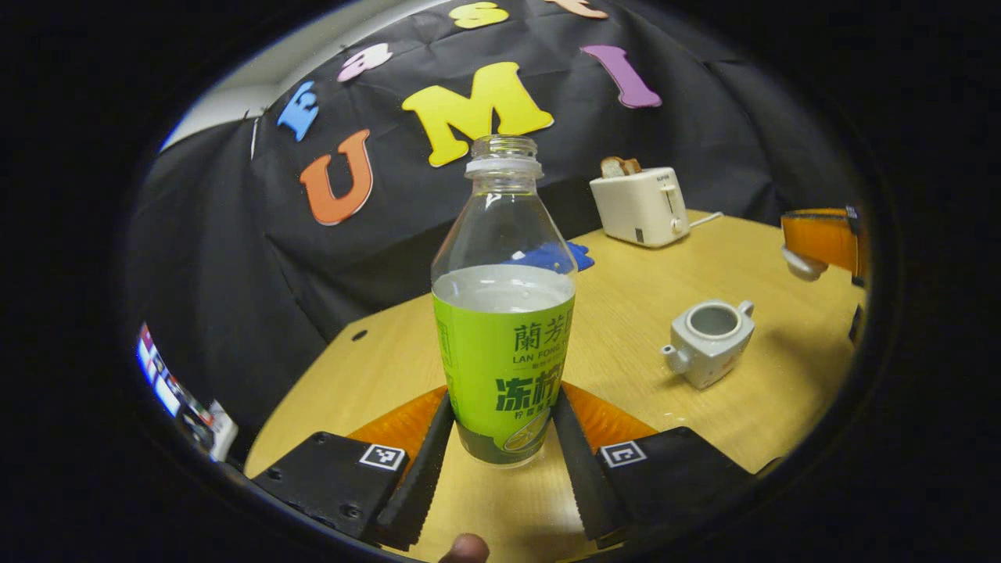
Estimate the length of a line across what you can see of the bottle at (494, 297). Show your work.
True size: about 5.4 cm
Opposite edges: (432, 289), (572, 309)
Apparent size = sqrt((572 - 432)^2 + (309 - 289)^2) = 141 px
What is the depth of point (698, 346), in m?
0.12
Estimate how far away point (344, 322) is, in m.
0.72
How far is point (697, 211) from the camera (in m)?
0.50
